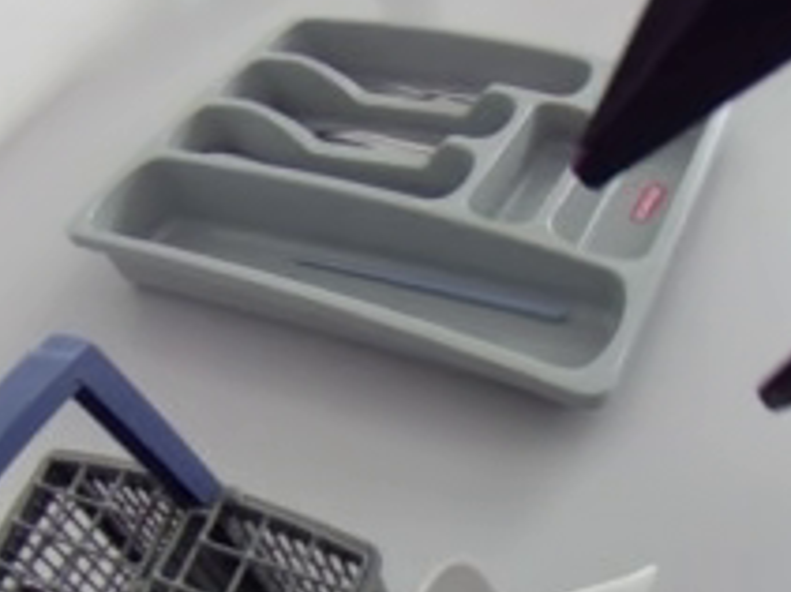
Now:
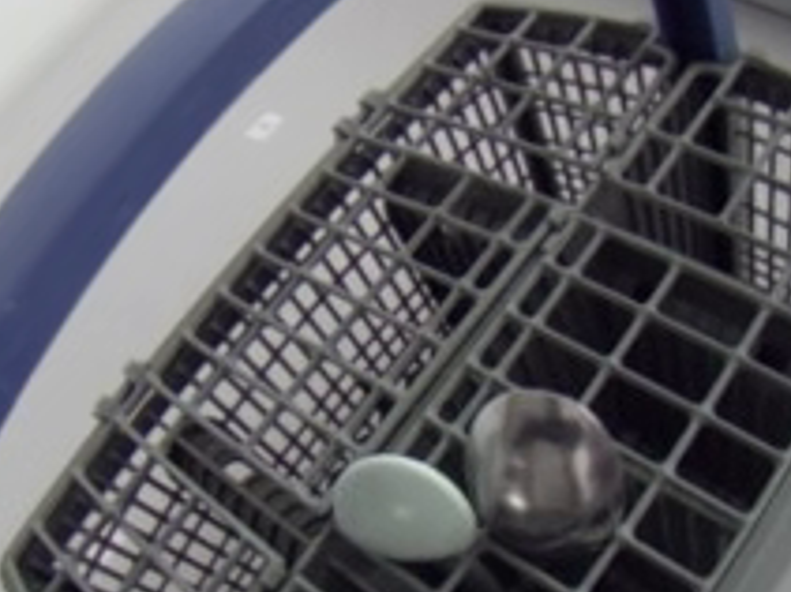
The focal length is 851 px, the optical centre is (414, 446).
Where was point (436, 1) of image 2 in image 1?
hidden
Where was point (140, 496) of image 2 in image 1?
out of view
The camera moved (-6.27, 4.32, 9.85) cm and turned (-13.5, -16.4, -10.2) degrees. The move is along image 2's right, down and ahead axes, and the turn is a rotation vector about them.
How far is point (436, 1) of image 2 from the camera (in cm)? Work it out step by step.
In image 1: hidden, so can't triangulate
Depth by eye ≈ 43.2 cm
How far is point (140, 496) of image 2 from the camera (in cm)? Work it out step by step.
In image 1: out of view, so can't triangulate
Depth by eye ≈ 19.7 cm
